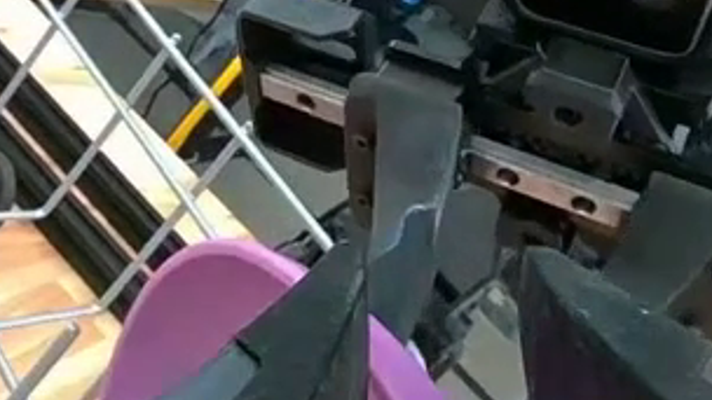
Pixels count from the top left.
Prompt: Between the spot at pixel column 464, row 242 and the spot at pixel column 401, row 181, what's the distance (metres)?
Response: 0.032

Prompt: Checking: how far is the spot at pixel column 635, row 54 from my camera right now (metres)?
Response: 0.185

Prompt: How far does the camera sit from the spot at pixel column 48, row 267 (metres)?
Response: 0.421

